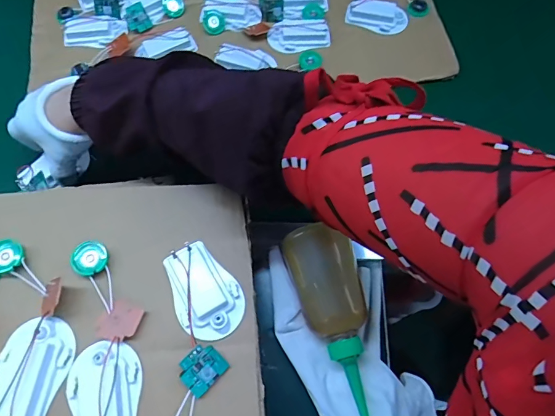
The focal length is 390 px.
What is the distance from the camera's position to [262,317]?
15.17 inches

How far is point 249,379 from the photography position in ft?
0.983

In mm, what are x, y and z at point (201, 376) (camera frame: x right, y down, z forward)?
(-56, 125, 290)

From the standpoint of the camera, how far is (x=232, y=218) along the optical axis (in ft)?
1.164

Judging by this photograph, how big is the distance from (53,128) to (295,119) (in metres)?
0.254

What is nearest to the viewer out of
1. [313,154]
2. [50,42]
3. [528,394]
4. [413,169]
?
[528,394]

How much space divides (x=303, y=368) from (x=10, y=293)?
0.255 metres

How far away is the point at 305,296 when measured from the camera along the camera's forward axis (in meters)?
0.352

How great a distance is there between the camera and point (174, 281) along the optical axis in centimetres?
31.9

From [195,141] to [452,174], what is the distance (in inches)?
7.42

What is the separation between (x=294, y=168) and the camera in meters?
0.264

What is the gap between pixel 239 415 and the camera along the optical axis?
28.9cm

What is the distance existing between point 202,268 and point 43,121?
0.709ft

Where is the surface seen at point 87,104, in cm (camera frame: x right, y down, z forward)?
(-16.0, -8.7, 33.2)

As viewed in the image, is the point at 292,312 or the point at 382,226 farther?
the point at 292,312

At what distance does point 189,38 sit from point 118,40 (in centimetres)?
8.7

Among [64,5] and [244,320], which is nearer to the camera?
[244,320]

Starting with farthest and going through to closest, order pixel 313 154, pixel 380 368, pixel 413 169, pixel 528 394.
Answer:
1. pixel 380 368
2. pixel 313 154
3. pixel 413 169
4. pixel 528 394

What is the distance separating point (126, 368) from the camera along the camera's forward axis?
295 mm

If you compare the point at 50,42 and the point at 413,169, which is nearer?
the point at 413,169

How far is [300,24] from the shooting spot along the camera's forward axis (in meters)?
0.502

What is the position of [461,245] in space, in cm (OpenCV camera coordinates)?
(8.7, 1.8, 18.5)

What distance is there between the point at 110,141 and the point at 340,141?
215mm
